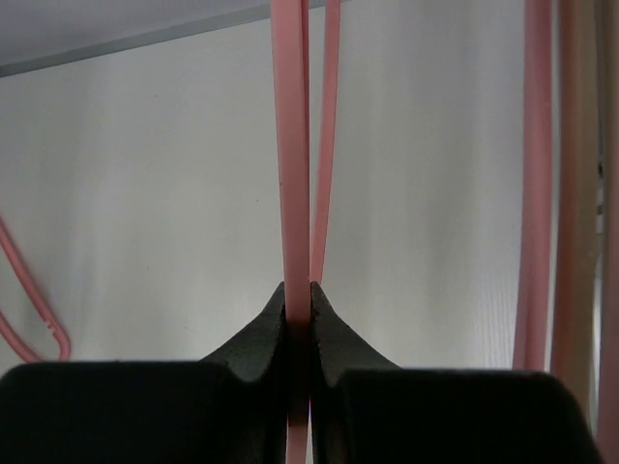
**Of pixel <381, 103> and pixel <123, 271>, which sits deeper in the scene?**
pixel <123, 271>

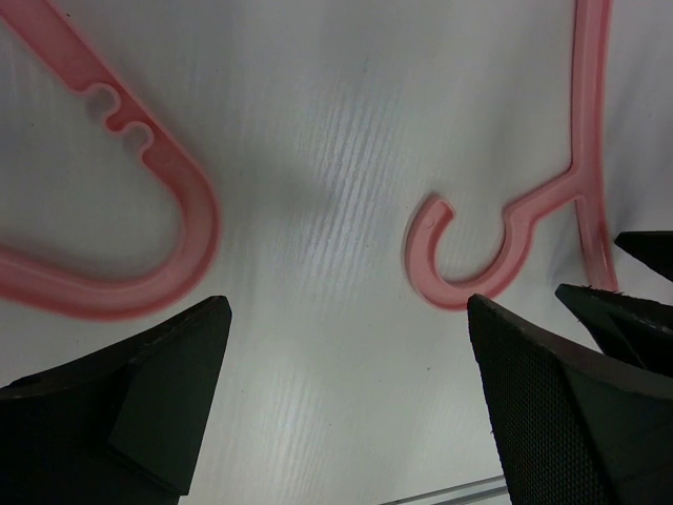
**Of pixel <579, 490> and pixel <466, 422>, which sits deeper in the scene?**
pixel <466, 422>

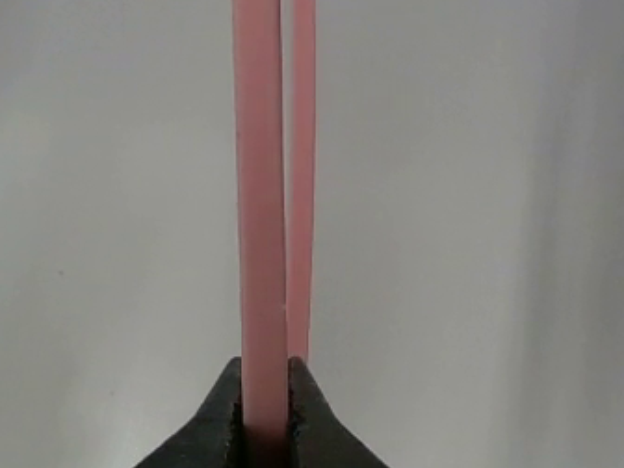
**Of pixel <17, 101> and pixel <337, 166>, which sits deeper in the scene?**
pixel <17, 101>

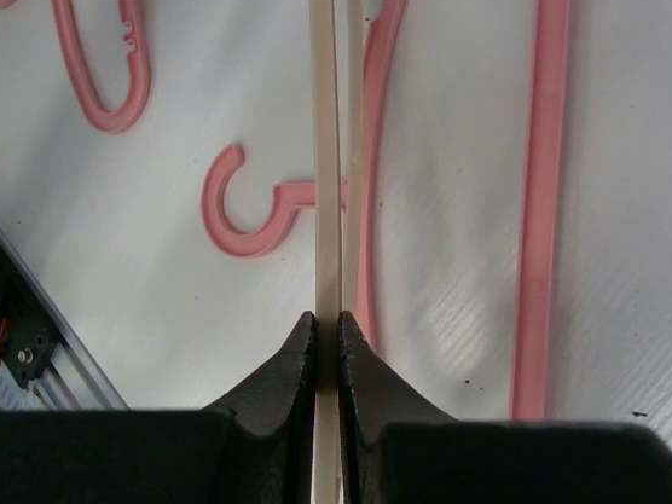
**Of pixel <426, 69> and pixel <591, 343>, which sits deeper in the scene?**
pixel <426, 69>

